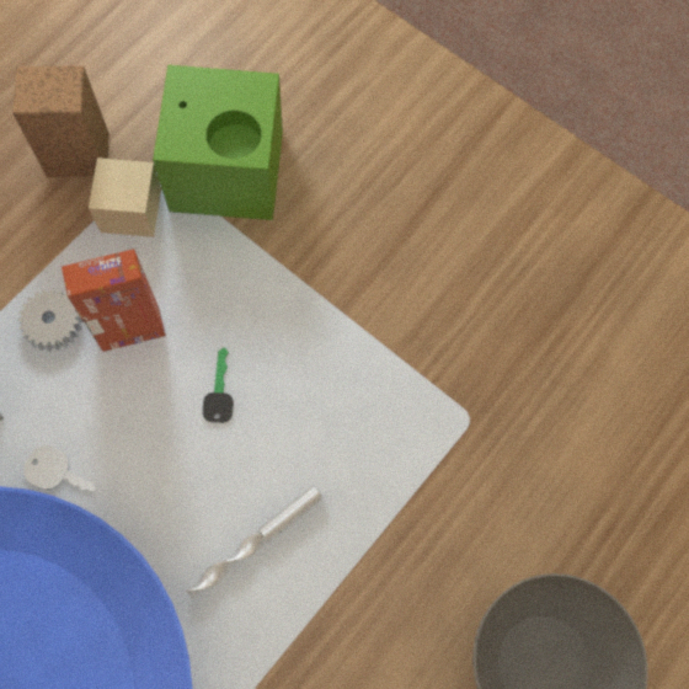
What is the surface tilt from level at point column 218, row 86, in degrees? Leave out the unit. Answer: 0
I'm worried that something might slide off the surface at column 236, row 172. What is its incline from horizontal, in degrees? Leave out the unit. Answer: 89
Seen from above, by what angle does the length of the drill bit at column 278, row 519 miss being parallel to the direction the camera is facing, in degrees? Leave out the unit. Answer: 47
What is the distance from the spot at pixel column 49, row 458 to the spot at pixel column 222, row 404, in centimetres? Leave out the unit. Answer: 11.8
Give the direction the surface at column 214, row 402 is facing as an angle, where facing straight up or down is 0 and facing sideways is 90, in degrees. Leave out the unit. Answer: 0
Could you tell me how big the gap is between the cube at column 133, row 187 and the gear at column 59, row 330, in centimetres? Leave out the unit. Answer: 5.4
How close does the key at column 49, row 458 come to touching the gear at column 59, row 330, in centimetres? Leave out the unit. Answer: 6.7
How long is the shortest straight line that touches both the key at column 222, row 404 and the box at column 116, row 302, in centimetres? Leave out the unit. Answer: 3.8
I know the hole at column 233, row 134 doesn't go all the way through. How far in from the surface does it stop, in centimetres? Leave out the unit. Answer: 1.7
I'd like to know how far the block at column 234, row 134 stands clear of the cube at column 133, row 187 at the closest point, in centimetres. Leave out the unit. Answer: 0.8
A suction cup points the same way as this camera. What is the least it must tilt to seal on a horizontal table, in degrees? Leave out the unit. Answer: 19
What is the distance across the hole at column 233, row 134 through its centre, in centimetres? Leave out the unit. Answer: 3.7
